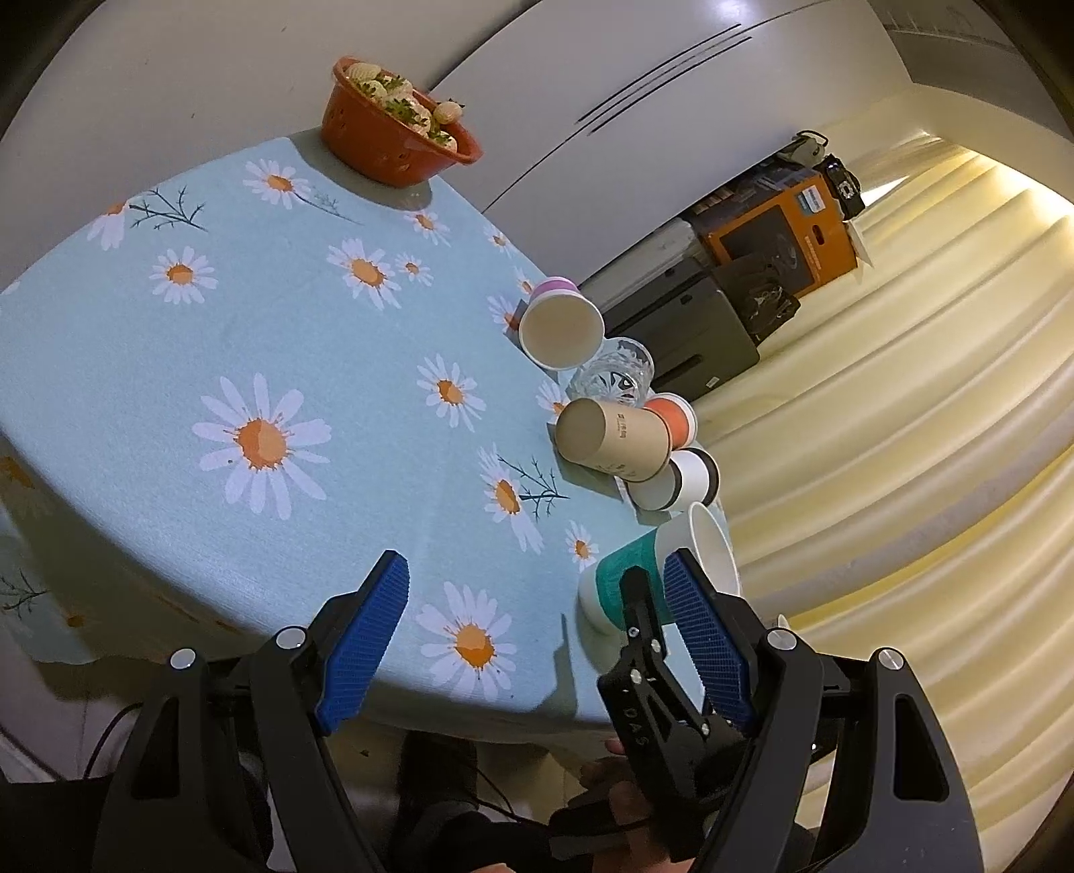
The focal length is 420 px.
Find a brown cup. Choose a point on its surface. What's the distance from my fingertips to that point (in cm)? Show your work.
Where the fingertips would meet: at (538, 557), depth ≈ 13.1 cm
Brown cup: at (609, 438), depth ≈ 30.3 cm
Ahead = object depth - fingertip depth = 30.3 - 13.1 = 17.2 cm
Right of the fingertips ≈ 5.2 cm
Down from the fingertips ≈ -4.3 cm
Total distance = sqrt(ahead^2 + right^2 + down^2) = sqrt(17.2^2 + 5.2^2 + (-4.3)^2) = 18.5 cm
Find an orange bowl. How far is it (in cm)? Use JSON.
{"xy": [374, 144], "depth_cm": 25.8}
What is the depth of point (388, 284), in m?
0.260
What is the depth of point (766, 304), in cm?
116.6
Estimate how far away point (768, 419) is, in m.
1.190
